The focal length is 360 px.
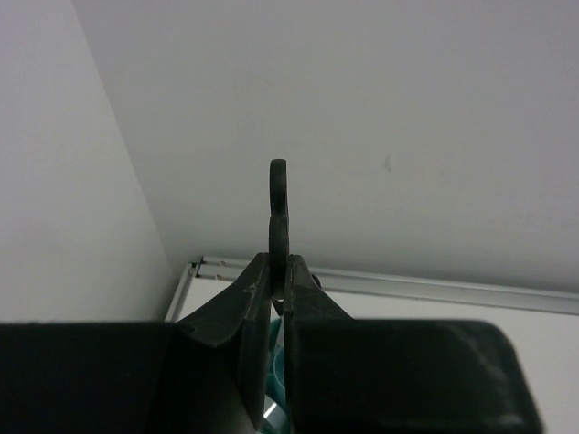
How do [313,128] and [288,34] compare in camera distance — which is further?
[313,128]

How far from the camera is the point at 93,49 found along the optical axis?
0.430 metres

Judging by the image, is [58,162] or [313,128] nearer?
[58,162]

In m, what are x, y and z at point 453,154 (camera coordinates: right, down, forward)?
(0.217, -0.082, 0.471)

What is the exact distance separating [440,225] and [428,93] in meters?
0.222

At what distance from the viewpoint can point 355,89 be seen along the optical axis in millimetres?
428

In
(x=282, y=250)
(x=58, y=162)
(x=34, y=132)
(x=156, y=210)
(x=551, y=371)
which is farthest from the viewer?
(x=156, y=210)

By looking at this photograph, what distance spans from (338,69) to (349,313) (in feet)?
1.154

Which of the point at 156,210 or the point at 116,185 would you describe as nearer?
the point at 116,185

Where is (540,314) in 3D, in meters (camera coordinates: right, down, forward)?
(0.395, 0.154, 0.551)

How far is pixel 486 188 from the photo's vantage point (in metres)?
0.501

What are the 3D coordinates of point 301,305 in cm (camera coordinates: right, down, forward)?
(0.3, 2.2, 8.9)

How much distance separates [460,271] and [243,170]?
0.415 m

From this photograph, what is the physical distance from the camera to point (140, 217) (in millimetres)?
573

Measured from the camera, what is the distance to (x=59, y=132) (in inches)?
15.06

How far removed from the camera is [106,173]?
47.4 cm

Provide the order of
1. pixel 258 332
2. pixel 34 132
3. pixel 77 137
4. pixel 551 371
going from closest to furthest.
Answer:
pixel 258 332 < pixel 34 132 < pixel 77 137 < pixel 551 371

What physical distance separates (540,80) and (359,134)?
8.15 inches

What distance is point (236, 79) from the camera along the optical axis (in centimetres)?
43.6

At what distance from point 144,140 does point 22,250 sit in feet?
0.733

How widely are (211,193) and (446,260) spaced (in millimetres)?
412

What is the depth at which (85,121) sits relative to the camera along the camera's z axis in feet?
1.383

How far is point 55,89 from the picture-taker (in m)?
0.370
